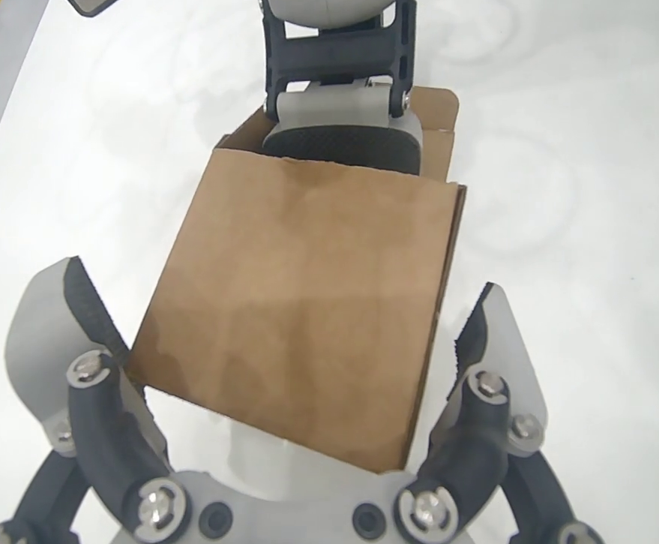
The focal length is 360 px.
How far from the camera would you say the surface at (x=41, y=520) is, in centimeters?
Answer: 6.3cm
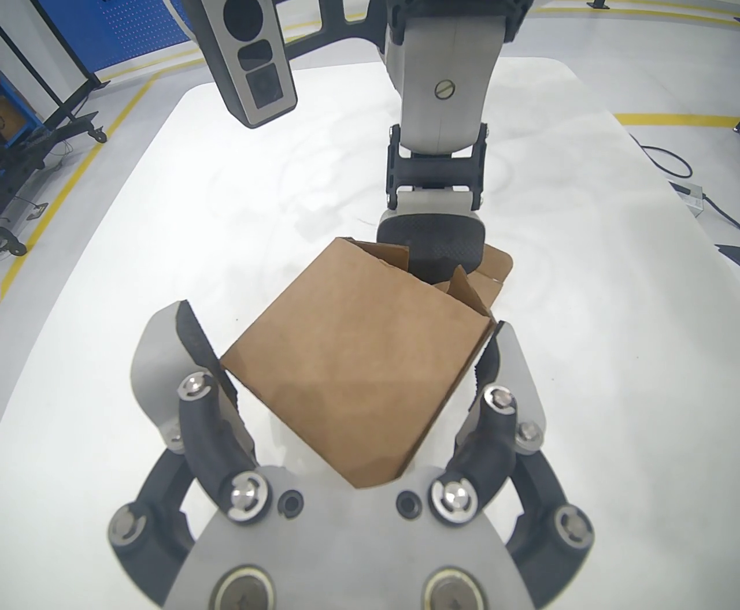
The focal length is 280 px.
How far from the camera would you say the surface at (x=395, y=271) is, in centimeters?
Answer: 12.5cm
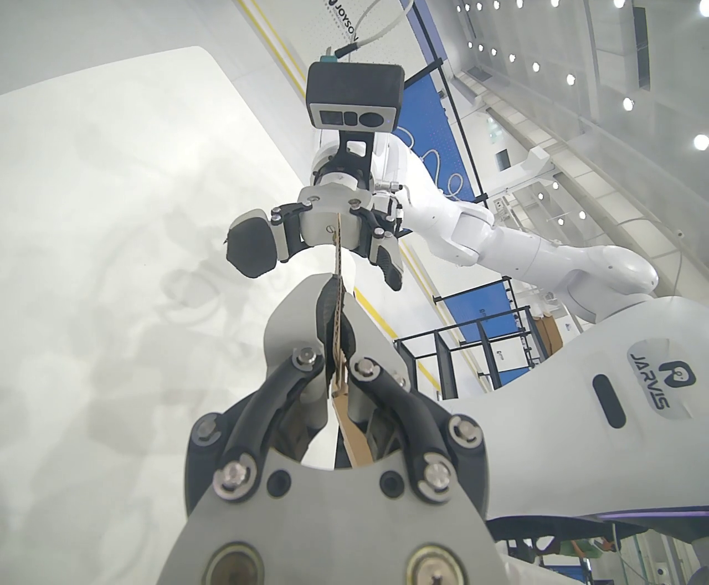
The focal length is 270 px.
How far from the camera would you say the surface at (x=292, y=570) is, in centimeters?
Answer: 4.5cm
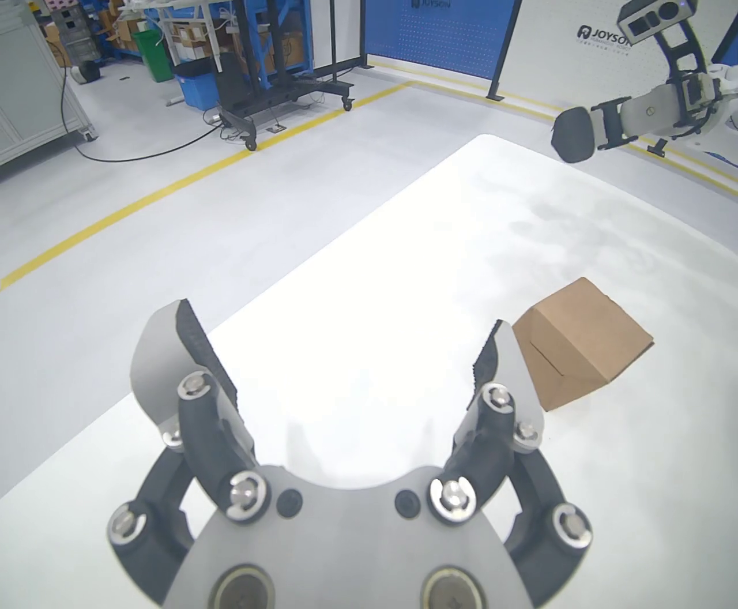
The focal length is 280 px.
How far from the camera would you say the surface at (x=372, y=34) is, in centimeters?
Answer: 281.2cm
